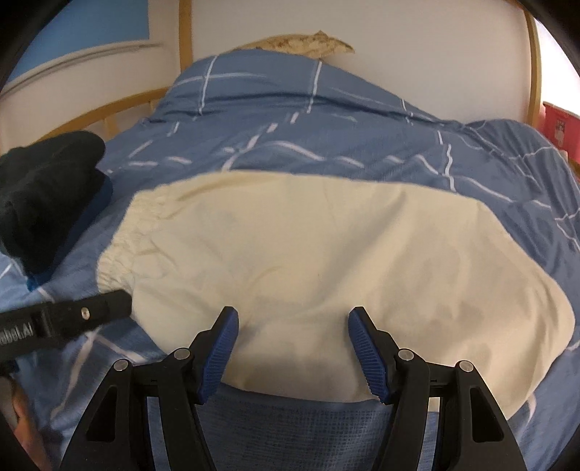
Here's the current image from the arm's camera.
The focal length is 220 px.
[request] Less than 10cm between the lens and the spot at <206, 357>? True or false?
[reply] True
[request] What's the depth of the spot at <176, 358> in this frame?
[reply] 6.9cm
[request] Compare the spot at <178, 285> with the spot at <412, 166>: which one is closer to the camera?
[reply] The spot at <178, 285>
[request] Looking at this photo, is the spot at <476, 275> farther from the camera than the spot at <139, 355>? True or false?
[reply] True
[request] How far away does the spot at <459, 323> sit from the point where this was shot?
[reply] 9.7cm
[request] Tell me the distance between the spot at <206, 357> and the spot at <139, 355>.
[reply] 6.8cm
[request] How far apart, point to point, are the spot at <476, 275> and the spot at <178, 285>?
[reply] 21.4cm
